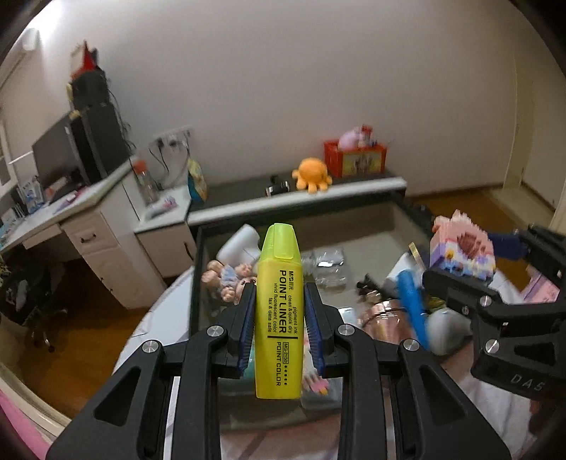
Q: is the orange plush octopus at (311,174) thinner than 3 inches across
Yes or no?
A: no
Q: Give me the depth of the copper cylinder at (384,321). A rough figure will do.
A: Maybe 6 inches.
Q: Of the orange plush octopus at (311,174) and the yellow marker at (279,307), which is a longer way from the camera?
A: The more distant is the orange plush octopus.
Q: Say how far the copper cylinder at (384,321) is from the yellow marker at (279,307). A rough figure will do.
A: Looks like 4 inches.
